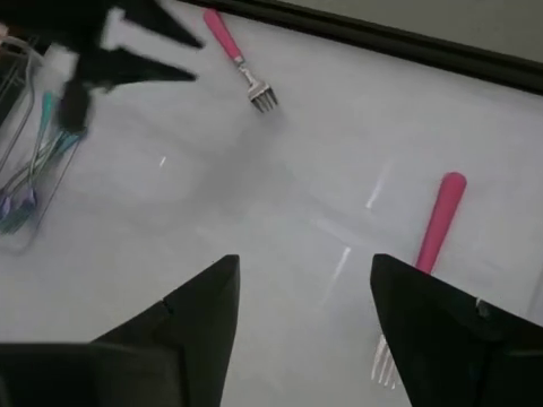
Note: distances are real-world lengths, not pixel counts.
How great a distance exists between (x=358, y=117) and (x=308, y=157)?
66mm

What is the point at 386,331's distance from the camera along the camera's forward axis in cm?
9.6

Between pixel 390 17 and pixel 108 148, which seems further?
pixel 108 148

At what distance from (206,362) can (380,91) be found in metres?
0.361

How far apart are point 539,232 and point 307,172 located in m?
0.208

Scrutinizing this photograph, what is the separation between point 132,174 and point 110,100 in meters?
0.120

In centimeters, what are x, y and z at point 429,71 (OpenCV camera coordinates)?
(15.8, -13.2, 36.6)

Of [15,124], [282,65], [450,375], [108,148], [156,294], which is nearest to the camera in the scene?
[450,375]

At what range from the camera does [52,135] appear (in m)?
0.483

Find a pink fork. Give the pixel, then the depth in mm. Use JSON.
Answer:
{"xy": [234, 54], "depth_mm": 428}

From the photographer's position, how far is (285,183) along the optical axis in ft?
1.245

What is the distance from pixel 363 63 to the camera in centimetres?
38.9

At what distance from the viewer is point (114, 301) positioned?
403 mm

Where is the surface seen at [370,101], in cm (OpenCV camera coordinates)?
(10.2, -10.5, 37.6)

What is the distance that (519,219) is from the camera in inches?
12.17

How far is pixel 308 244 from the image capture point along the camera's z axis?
0.357 m

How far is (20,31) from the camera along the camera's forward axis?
0.258 meters

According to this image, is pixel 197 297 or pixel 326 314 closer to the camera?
pixel 197 297
